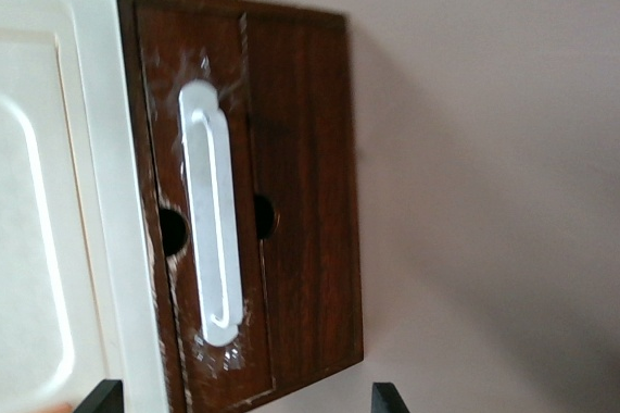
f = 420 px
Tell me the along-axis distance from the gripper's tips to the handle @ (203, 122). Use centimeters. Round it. It's 16 centimeters.
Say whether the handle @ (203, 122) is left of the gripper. yes
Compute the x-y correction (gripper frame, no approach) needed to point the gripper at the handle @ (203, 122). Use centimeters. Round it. Move the gripper 4 centimeters to the left and 11 centimeters up.
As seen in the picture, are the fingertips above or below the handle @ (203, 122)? In the picture, the fingertips are below the handle @ (203, 122).
